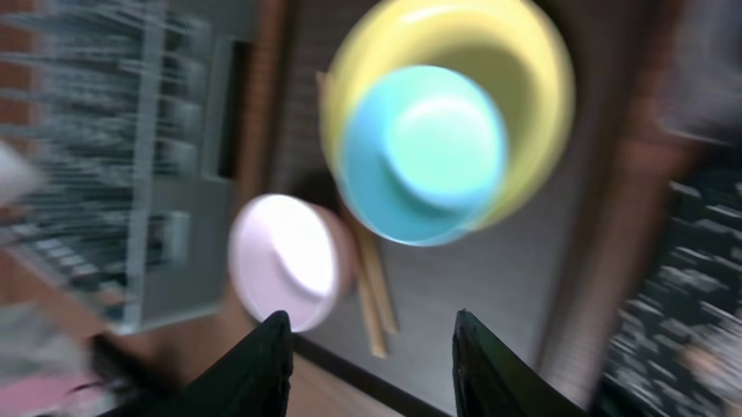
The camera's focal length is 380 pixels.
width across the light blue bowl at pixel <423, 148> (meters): 0.119
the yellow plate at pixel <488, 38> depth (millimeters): 270
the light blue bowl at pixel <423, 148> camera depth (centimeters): 29.5
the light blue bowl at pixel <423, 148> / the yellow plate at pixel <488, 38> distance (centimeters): 9.1
